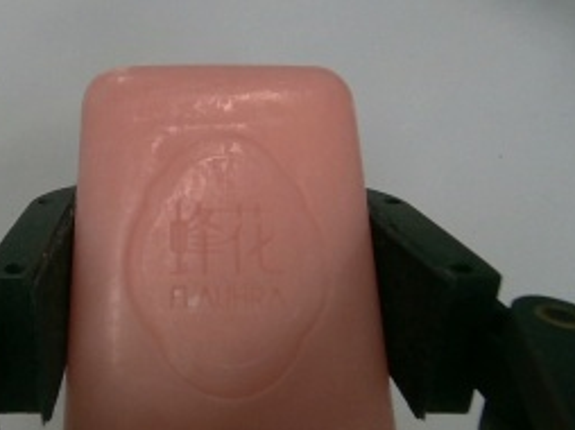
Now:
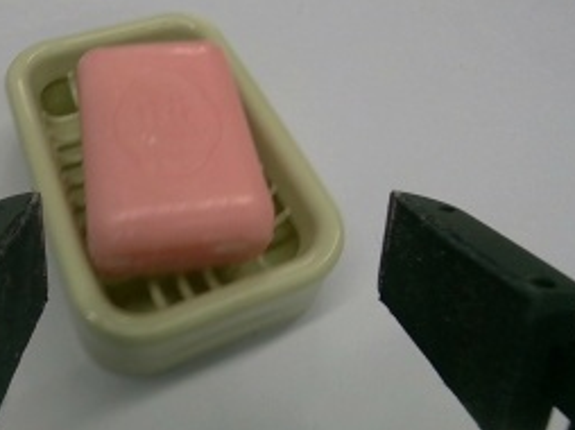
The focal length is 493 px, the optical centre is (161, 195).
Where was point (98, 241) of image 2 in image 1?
moved
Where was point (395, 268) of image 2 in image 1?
on the gripper
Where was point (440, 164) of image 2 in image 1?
out of view
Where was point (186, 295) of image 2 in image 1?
out of view
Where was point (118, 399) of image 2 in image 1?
out of view
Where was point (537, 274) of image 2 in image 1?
on the gripper
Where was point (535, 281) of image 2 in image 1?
on the gripper
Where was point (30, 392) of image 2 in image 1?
out of view
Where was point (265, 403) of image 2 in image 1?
out of view
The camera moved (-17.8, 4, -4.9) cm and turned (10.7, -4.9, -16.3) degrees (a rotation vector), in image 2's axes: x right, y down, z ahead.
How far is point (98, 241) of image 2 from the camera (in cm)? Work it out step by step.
In image 1: it moved, so can't triangulate
Estimated depth ≈ 13.7 cm
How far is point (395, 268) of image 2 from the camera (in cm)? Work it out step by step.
In image 1: it moves with the camera, so can't triangulate
Estimated depth ≈ 9.5 cm
